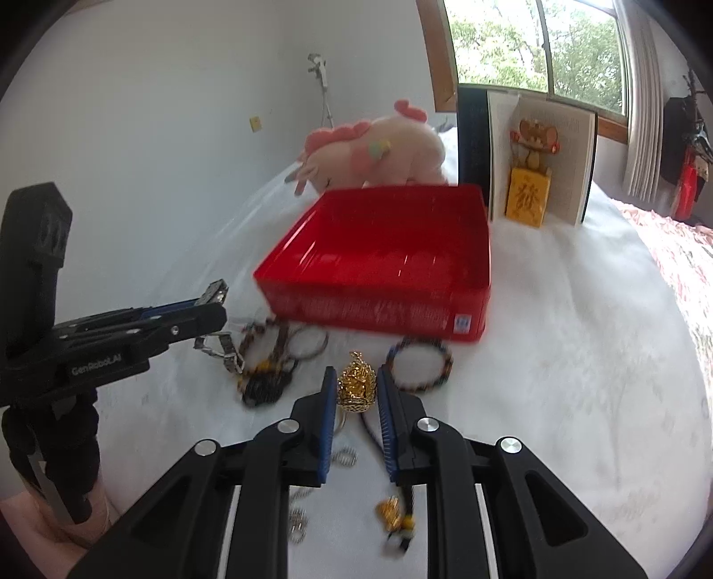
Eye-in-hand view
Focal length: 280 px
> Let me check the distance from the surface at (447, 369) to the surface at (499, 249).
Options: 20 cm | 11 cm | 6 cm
20 cm
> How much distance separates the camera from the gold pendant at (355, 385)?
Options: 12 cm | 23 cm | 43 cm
12 cm
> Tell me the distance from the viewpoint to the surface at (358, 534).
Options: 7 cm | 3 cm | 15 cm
15 cm
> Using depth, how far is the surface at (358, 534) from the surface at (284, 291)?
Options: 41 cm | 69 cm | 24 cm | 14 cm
24 cm
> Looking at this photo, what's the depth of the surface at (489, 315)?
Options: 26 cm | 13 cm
26 cm
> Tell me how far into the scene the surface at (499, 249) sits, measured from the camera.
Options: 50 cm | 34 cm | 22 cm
34 cm
